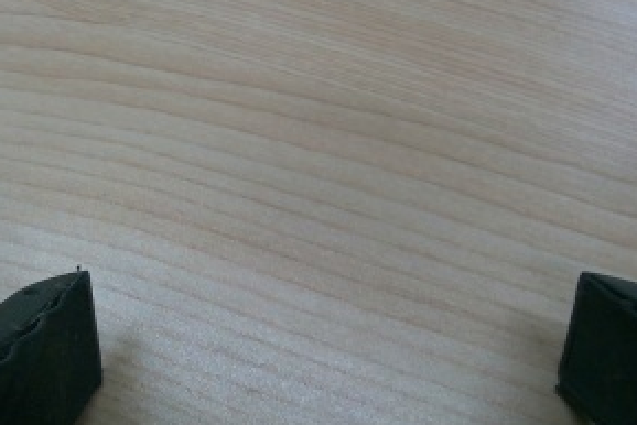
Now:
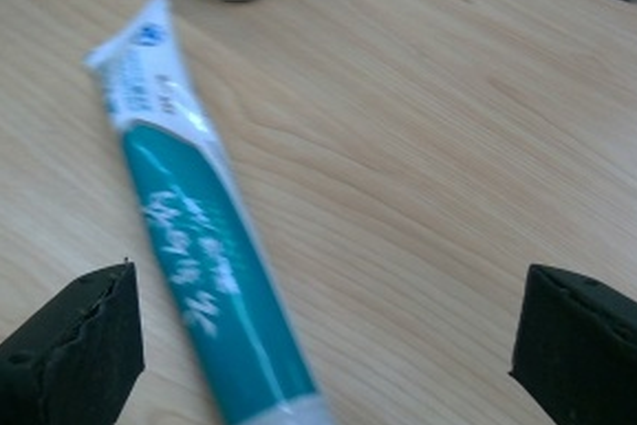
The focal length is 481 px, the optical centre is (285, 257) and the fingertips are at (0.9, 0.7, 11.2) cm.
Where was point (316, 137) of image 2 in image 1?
[12, 6]
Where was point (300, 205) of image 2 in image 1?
out of view
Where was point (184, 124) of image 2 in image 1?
out of view
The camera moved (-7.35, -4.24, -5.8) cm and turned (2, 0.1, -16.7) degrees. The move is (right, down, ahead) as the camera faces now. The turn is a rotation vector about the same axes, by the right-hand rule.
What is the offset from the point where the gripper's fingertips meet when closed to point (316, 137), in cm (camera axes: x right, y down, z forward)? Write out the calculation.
In image 1: (12, 6)
Lens distortion: small
Corrected for the turn = (12, 6) rotated by (-2, -0.1, 16.7) degrees = (96, -40)
Disparity in x = 96 − 316 = -220 px
Pixels from centre = 96 − 285 = -189 px
Depth = (focal length × move right − pixels from centre × move ahead) / disparity = (481 × (-7.35) − (-189) × (-5.8)) / (-220) = (-3535.35 − 1096.2) / (-220) = -4631.55 / (-220) = 21.1 cm
Right of the camera = (x − centre x) × depth / focal length = (316 − 285) × 21.1 / 481 = 1.4 cm
Down from the camera = (y − centre y) × depth / focal length = (137 − 257) × 21.1 / 481 = -5.3 cm
From the fingertips = (right, down, depth) − fingertips = (1.4, -5.3, 21.1) − (0.9, 0.7, 11.2) = (0.5, -6.0, 9.9) cm
Between the fingers? no
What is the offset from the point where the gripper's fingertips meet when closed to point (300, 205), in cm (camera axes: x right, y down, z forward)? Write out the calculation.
In image 1: out of view, so can't triangulate
Depth by eye ≈ 19.1 cm
Right of the camera = (x − centre x) × depth / focal length = (300 − 285) × 19.1 / 481 = 0.6 cm
Down from the camera = (y − centre y) × depth / focal length = (205 − 257) × 19.1 / 481 = -2.1 cm
From the fingertips = (right, down, depth) − fingertips = (0.6, -2.1, 19.1) − (0.9, 0.7, 11.2) = (-0.3, -2.8, 7.9) cm
Between the fingers? no
